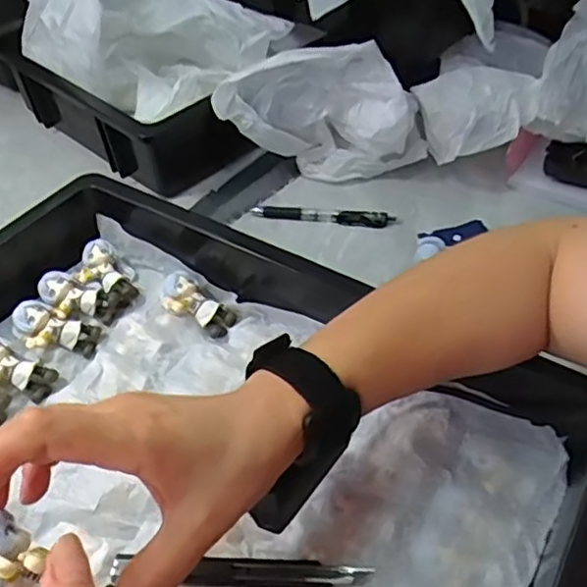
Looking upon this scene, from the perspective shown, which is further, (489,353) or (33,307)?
(33,307)

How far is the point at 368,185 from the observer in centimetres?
61.2

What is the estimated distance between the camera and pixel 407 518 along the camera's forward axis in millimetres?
370

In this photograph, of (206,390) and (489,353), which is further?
(206,390)

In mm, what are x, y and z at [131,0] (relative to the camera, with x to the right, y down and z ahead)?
(-181, -326, 687)

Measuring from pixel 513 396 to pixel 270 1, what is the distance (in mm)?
485

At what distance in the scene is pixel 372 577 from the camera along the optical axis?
0.346 metres

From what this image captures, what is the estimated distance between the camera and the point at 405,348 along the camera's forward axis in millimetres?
320

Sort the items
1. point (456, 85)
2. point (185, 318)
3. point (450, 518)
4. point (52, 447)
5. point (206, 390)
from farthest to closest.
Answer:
1. point (456, 85)
2. point (185, 318)
3. point (206, 390)
4. point (450, 518)
5. point (52, 447)

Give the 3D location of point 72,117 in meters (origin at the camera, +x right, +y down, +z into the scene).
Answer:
(-0.236, -0.188, 0.659)

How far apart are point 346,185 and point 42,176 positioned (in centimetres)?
31.6

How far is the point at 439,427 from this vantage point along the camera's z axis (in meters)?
0.410

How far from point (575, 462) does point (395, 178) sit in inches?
12.91

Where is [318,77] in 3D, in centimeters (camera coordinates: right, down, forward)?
(2.2, -19.4, 55.4)

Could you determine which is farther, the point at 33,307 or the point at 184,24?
the point at 184,24

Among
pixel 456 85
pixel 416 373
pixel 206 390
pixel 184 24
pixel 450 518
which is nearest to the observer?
pixel 416 373

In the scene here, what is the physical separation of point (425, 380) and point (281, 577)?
0.445 feet

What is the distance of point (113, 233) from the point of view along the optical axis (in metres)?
0.519

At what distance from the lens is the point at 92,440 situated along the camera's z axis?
0.232 m

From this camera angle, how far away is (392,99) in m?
0.554

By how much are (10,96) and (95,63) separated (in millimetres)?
192

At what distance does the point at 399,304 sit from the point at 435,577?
0.157 meters

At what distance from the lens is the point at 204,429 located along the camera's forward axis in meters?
0.264
